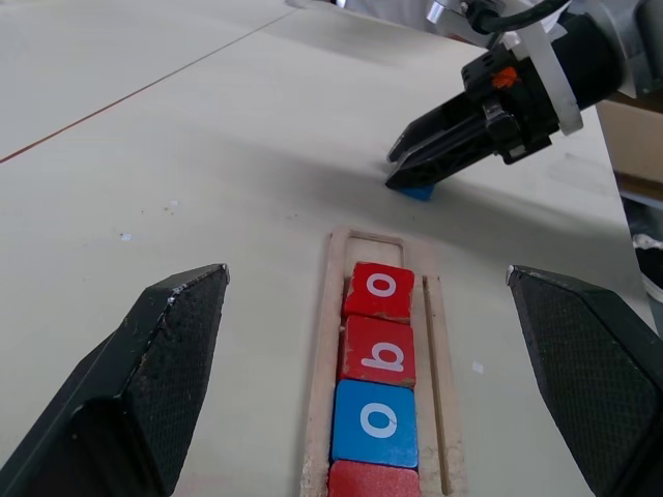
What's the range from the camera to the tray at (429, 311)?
20.5 cm
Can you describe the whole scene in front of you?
I'm looking down at a pale tabletop, with my two dark gripper fingers at the left and right edges of the view. Between them is a narrow wooden tray holding a row of red and blue blocks, some marked with white letters. Further back, another black robotic gripper is reaching down to a small blue object on the table.
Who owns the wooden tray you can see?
I can't tell who owns it from the photo.
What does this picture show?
It shows lettered red and blue blocks in a wooden holder on a light table, with one robot gripper in the foreground and another at work behind it.
